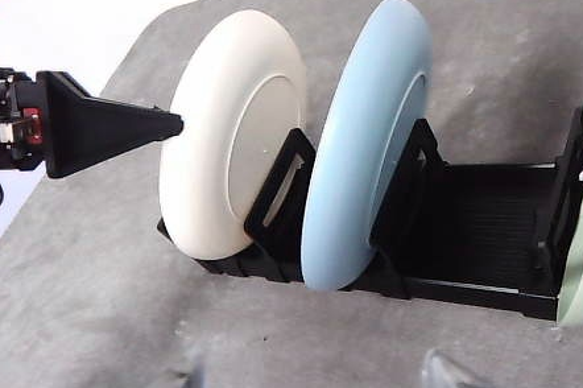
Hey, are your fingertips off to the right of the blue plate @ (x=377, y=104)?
No.
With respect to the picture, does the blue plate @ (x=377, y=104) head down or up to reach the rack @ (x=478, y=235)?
Down.
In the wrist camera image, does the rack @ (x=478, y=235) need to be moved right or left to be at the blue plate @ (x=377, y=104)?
Left.
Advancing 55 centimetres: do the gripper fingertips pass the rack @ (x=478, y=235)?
Yes.
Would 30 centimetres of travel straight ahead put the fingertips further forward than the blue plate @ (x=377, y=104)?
Yes.
